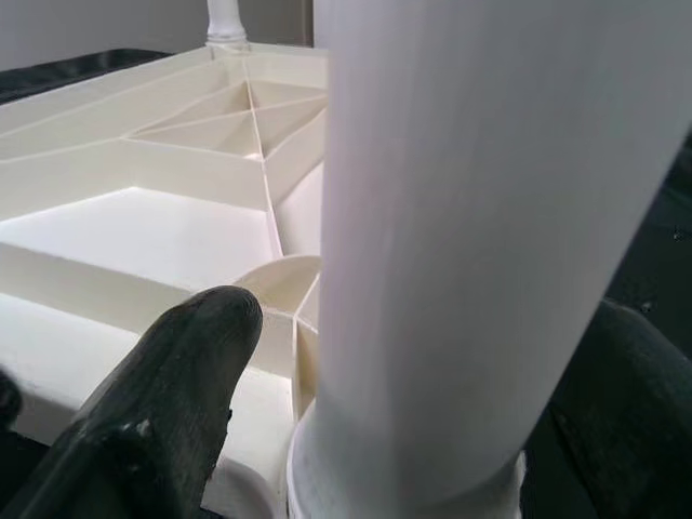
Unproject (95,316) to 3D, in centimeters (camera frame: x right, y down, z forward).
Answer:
(-8.7, 2.1, 15.1)

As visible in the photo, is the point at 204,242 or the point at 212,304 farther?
the point at 204,242

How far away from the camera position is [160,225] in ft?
0.760

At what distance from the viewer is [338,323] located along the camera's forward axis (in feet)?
0.202

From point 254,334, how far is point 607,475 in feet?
0.218

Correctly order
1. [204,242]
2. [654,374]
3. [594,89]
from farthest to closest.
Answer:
[204,242]
[654,374]
[594,89]

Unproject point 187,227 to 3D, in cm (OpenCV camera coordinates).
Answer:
(-8.4, -1.5, 23.0)

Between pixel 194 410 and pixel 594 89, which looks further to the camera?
pixel 194 410

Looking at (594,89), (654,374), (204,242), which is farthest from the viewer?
(204,242)

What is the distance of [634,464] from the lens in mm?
61

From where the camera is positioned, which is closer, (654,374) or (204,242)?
(654,374)

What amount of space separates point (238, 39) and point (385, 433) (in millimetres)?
517

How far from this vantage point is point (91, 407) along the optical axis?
58mm

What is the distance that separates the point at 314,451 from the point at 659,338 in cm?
5.9

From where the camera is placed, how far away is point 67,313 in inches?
6.10

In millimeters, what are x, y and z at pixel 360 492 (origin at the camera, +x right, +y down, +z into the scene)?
(2, 38, 70)

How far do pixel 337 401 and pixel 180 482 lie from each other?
25 mm

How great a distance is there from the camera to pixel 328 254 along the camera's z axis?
0.061m

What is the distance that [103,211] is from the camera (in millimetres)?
246

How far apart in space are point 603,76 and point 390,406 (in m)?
0.046

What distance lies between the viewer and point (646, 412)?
0.061 meters

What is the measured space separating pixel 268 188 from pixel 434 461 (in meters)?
0.208

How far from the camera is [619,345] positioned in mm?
67
